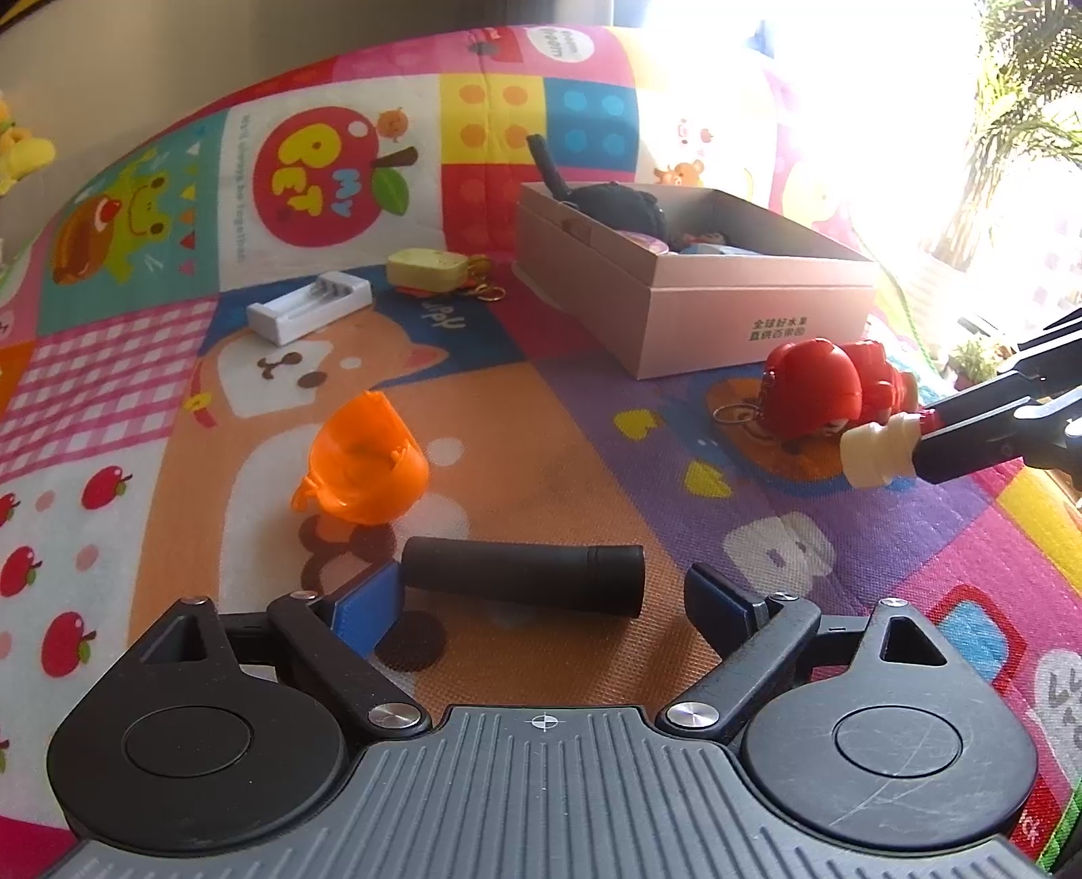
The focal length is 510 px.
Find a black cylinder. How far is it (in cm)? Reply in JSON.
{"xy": [573, 578], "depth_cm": 14.5}
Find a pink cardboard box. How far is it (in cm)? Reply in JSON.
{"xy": [670, 312], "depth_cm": 23.7}
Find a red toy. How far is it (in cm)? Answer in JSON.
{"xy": [820, 386], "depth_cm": 20.0}
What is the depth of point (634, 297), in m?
0.240
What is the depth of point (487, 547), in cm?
15.3
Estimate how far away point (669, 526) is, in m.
0.183
